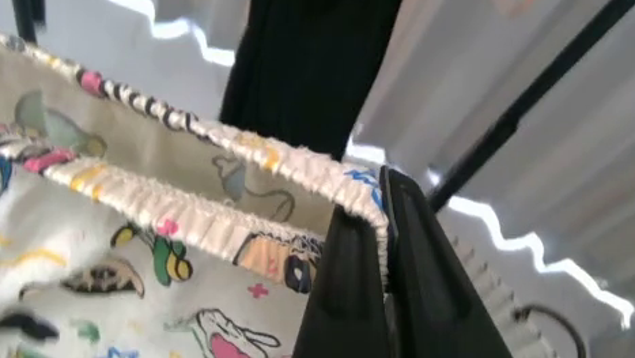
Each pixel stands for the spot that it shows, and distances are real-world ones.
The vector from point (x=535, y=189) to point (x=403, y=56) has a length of 0.436 metres.
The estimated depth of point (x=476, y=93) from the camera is 0.965 metres.
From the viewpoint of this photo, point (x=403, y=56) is 0.999 metres away.
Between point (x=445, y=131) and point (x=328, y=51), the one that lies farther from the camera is point (x=445, y=131).
